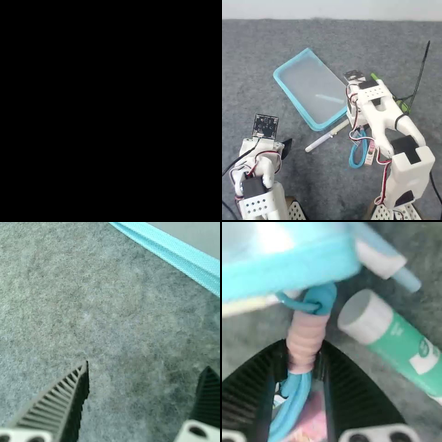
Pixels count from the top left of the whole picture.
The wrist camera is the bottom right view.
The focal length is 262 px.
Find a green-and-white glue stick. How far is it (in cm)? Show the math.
Position in the image: (411, 350)
Edges: (401, 373), (427, 338)
Apparent size = sqrt((427 - 401)^2 + (373 - 338)^2) = 44 px
True size ≈ 1.9 cm
Distance from the camera = focal length * true size / apparent size = 262 * 1.9 / 44 = 11.3 cm
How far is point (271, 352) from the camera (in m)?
0.117
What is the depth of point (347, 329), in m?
0.103
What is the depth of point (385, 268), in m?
0.093
